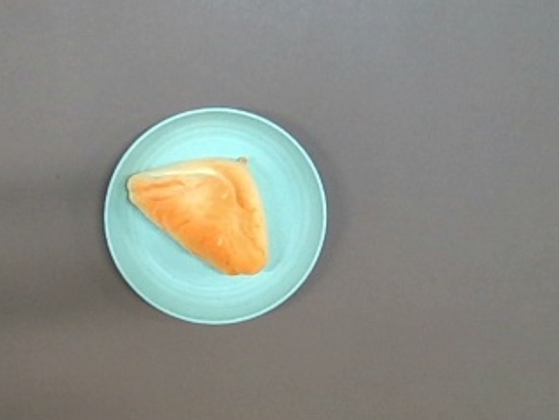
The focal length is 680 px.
**Question:** Distance from camera to the point at column 39, row 387: does it exceed 10 inches? (Y/N)
**Answer:** Y

**Question:** Distance from camera to the point at column 279, row 131: does it exceed 40 inches? (Y/N)
**Answer:** N

**Question:** Distance from camera to the point at column 321, row 355: does it exceed 20 inches? (Y/N)
**Answer:** Y

**Question:** Distance from camera to the point at column 355, row 367: does it exceed 55 inches? (Y/N)
**Answer:** N

**Question:** Distance from camera to the point at column 216, row 325: does it exceed 40 inches? (Y/N)
**Answer:** N

**Question:** Distance from camera to the point at column 129, row 297: does it exceed 60 inches? (Y/N)
**Answer:** N

**Question:** What is the direct line distance between the point at column 129, row 297 and the point at column 355, row 367? Use inches.
**Answer:** 9.1

